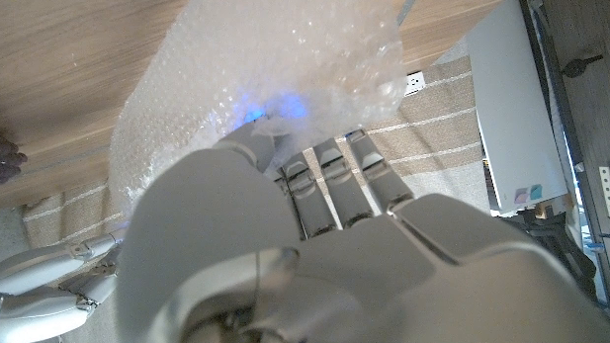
Is the camera more than 0.64 meters away from the spot at (556, 119)? Yes.
So how far away from us is the spot at (510, 32) in this picture in meters? Leave out the unit. 1.35
The spot at (538, 108) vs the spot at (101, 45), which is nearer the lens? spot at (101, 45)
Tell me the distance from the viewpoint to the spot at (46, 42). [meters] Leave out the unit. 0.22
quick check: the spot at (426, 86) or the spot at (499, 19) closer to cam? spot at (426, 86)
How far would I have to move to get from the spot at (46, 42) to the spot at (556, 119) in a straight line in meters? Leave out the unit. 2.11
